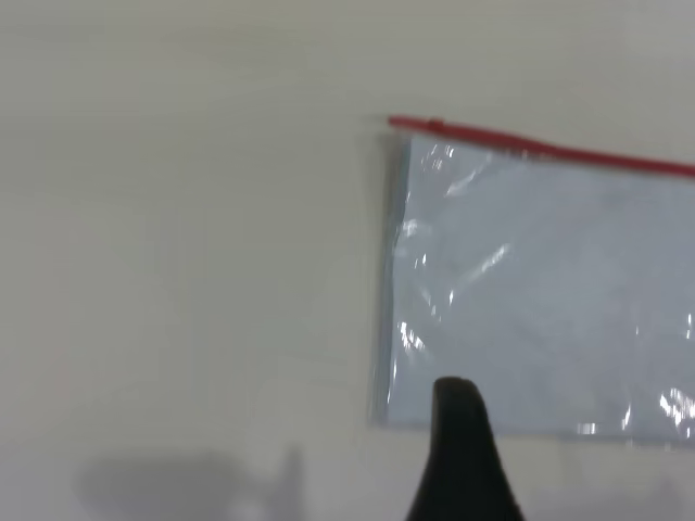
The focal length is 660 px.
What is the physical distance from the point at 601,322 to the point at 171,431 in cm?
33.3

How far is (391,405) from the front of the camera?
483 millimetres

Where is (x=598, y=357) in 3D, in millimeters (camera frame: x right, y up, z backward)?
(189, -69, -520)

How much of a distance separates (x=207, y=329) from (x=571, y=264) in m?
0.288

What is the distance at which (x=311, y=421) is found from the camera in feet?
1.536

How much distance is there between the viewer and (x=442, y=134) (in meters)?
0.531

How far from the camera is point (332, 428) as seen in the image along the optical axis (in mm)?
470

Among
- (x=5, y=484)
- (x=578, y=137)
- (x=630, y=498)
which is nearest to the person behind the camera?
(x=5, y=484)

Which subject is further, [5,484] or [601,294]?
[601,294]

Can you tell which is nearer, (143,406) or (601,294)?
(143,406)

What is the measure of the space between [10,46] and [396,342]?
365 mm

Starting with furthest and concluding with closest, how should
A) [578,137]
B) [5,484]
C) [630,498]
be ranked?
1. [578,137]
2. [630,498]
3. [5,484]

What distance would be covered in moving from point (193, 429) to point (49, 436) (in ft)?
0.295

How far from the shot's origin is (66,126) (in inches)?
19.40

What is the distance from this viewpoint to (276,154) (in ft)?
1.702

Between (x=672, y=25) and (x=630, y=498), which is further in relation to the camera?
(x=672, y=25)

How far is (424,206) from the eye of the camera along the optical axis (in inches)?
20.60

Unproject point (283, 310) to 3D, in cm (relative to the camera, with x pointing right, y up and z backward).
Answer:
(-5.2, -3.1, -48.6)

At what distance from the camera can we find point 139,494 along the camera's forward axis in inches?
17.06

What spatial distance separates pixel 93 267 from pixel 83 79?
148mm

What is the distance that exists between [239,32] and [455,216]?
9.05 inches

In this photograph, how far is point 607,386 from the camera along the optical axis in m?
0.516

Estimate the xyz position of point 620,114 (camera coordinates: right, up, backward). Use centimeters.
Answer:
(23.7, 13.7, -59.8)
